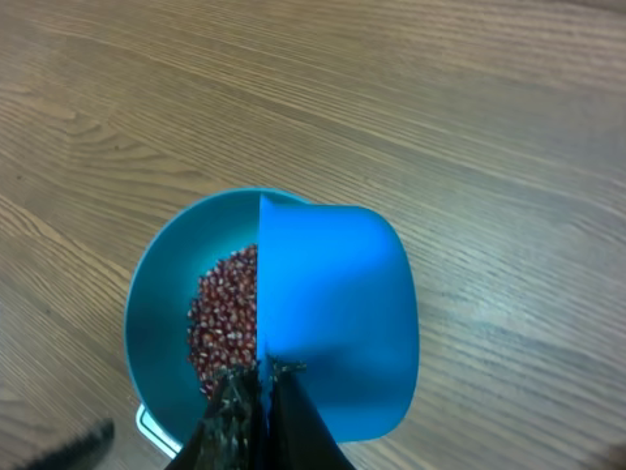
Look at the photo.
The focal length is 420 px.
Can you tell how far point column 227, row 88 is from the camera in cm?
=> approx. 41.4 centimeters
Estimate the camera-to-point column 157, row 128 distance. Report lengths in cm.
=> approx. 42.3 centimeters
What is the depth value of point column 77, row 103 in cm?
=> approx. 45.4 centimeters
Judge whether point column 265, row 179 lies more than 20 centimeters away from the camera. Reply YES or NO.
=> YES
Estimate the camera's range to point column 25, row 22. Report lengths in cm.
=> approx. 50.4 centimeters
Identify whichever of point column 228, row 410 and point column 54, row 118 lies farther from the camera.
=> point column 54, row 118
